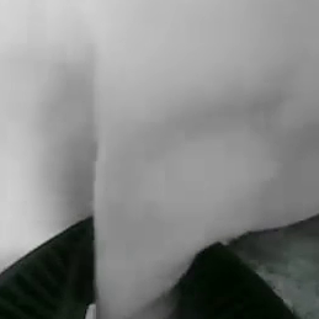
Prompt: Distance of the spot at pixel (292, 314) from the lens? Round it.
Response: I'd say 10 centimetres.

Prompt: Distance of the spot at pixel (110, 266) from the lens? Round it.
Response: I'd say 12 centimetres.

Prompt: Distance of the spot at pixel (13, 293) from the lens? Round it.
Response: I'd say 10 centimetres.

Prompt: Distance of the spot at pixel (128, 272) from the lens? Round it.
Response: I'd say 12 centimetres.

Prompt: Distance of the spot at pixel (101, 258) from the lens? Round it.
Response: I'd say 12 centimetres.

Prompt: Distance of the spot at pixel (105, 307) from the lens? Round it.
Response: I'd say 12 centimetres.

